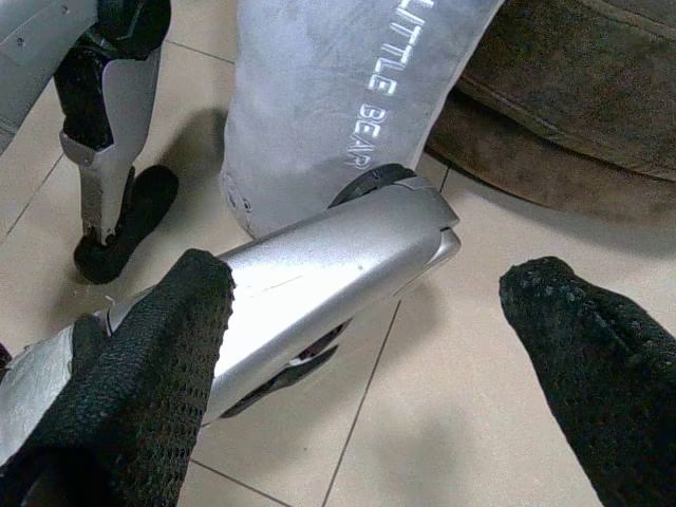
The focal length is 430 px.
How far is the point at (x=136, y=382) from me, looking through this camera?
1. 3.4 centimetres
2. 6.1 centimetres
2
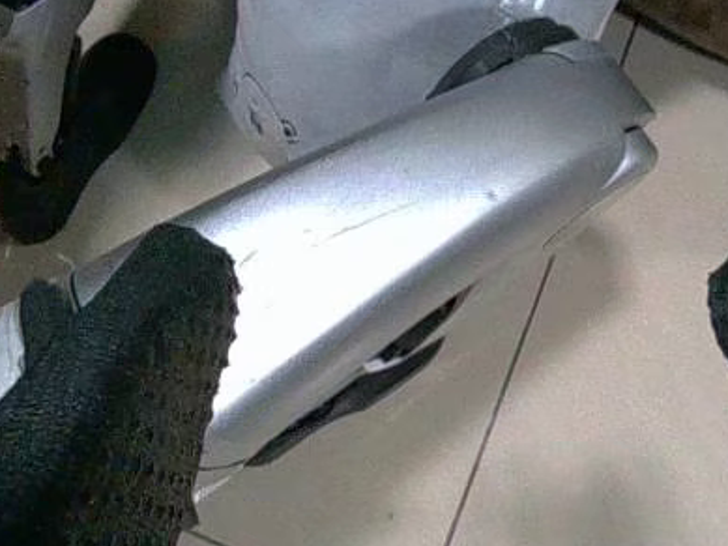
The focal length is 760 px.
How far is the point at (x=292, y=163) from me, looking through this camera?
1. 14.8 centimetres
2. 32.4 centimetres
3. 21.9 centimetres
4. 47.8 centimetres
3
